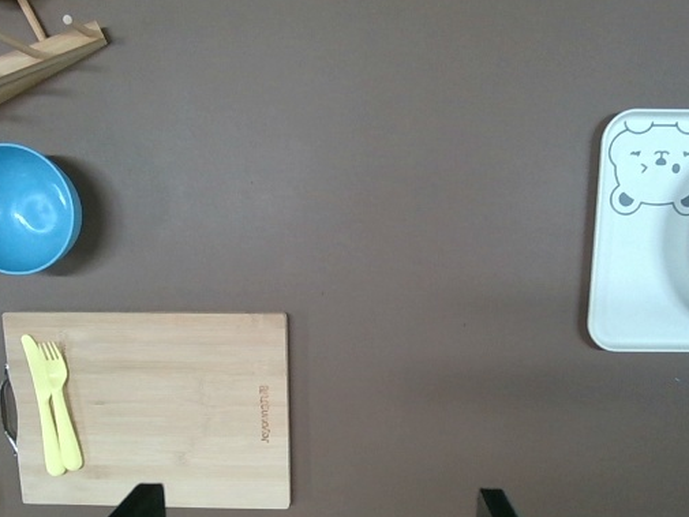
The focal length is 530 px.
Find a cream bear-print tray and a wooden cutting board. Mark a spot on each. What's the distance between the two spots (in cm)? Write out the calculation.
Cream bear-print tray: pixel (661, 158), depth ≈ 58.1 cm
Wooden cutting board: pixel (176, 397), depth ≈ 61.9 cm
Offset across the image ≈ 61.1 cm
Depth offset = 61.9 − 58.1 = 3.8 cm
Straight-line distance = √(offset across the image² + depth offset²) = √(61.1² + 3.8²) = 61.2 cm
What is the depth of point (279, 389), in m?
0.614
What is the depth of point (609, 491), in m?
0.639
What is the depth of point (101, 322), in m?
0.607
